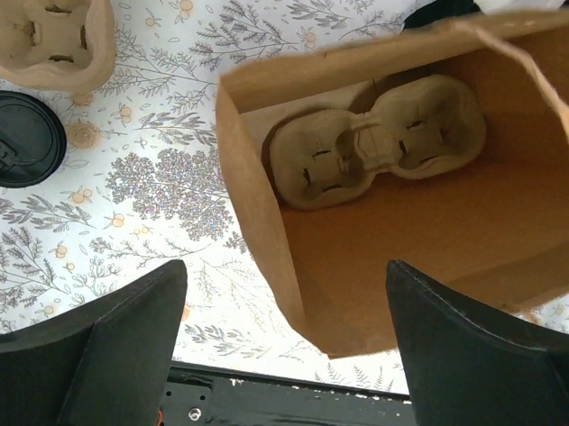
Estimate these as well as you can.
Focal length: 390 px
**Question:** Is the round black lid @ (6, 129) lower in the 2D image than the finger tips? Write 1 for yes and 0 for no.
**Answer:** 0

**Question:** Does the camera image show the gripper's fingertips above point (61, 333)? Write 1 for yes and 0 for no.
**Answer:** 1

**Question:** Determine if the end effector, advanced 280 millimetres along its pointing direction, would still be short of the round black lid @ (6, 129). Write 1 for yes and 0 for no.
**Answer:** 0

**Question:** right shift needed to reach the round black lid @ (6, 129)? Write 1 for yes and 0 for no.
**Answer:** 0

